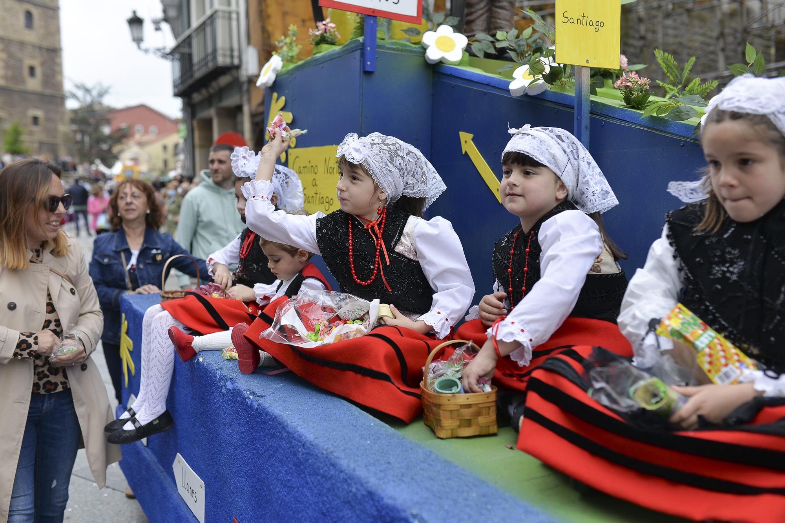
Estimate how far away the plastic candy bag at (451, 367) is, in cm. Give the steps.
Endpoints: (462, 341), (429, 389)
Actual size ≈ 19.6 cm
Apparent size = √((462 − 429)² + (389 − 341)²) = 58 px
Focal length ≈ 630 px
Distance = focal length × actual size ÷ apparent size = 630 × 19.6 ÷ 58 = 212.9 cm
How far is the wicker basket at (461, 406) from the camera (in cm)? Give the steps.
Endpoints: (459, 339), (459, 437)
Actual size ≈ 29.7 cm
Apparent size = 437 − 339 = 98 px
Distance = focal length × actual size ÷ apparent size = 630 × 29.7 ÷ 98 = 190.9 cm
